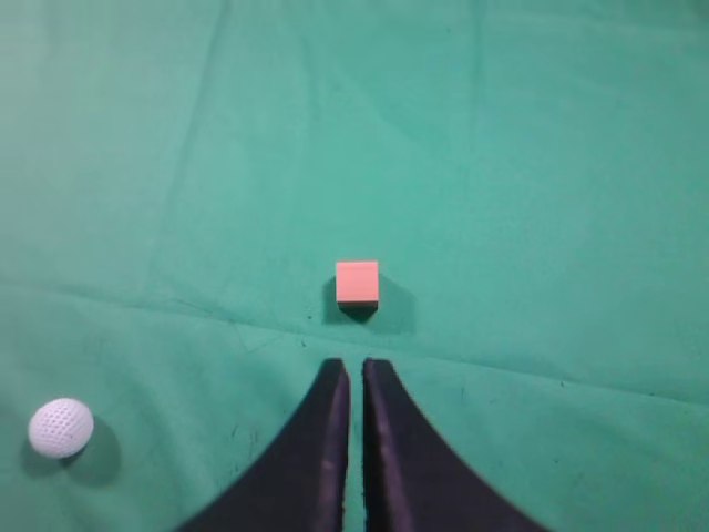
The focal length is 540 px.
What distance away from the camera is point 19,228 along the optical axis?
0.476 m

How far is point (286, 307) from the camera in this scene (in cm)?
43.7

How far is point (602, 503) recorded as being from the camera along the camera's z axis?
0.375 meters

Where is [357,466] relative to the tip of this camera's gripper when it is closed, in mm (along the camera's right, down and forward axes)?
(1, 133, 272)

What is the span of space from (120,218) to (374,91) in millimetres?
252

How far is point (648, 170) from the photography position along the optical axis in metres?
0.457

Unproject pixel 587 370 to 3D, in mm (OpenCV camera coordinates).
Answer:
(171, 93, 406)

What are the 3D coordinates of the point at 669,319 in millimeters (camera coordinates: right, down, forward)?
(237, 56, 415)

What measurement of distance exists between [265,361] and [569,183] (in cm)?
28.9

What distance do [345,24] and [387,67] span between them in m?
0.064

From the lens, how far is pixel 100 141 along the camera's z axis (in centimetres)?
50.0

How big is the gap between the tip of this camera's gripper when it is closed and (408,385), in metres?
0.303

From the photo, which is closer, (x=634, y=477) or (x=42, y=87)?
(x=634, y=477)

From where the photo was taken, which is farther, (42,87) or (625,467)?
(42,87)

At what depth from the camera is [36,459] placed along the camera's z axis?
410 millimetres

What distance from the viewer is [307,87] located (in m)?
0.506

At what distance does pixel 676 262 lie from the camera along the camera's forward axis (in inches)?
16.90

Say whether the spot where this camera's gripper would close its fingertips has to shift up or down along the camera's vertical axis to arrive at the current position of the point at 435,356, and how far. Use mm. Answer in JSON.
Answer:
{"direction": "down", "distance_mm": 59}

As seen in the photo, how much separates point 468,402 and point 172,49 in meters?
0.422

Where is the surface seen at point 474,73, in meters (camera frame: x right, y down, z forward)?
(0.108, -0.157, 0.499)

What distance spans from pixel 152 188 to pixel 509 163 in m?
0.311

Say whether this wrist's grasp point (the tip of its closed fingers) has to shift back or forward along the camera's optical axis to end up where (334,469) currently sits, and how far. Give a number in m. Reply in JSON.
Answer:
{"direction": "back", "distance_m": 0.045}

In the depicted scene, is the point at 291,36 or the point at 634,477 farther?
the point at 291,36

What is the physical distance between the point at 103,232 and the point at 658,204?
1.521ft

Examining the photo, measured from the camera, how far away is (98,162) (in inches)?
19.40
